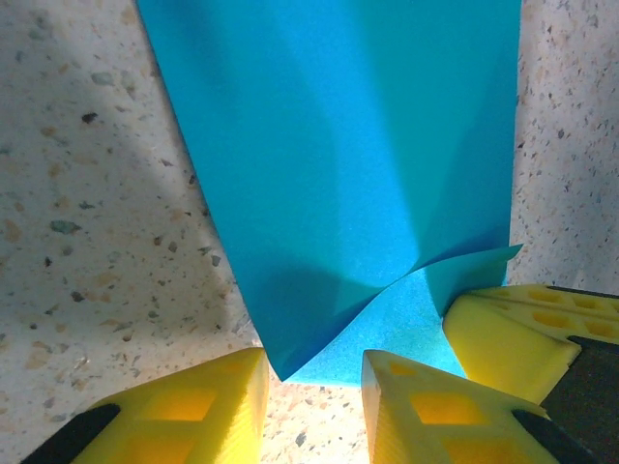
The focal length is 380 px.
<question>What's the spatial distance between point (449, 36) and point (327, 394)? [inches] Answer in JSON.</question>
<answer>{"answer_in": 4.2}</answer>
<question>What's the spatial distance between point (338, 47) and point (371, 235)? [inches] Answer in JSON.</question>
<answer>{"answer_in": 1.9}</answer>
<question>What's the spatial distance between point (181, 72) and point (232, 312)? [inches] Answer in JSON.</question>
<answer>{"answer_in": 2.1}</answer>
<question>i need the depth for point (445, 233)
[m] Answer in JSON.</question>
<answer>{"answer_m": 0.118}</answer>
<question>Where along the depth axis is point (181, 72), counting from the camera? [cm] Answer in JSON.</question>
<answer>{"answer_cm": 6.9}</answer>
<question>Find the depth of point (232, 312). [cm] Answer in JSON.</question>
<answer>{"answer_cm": 9.0}</answer>
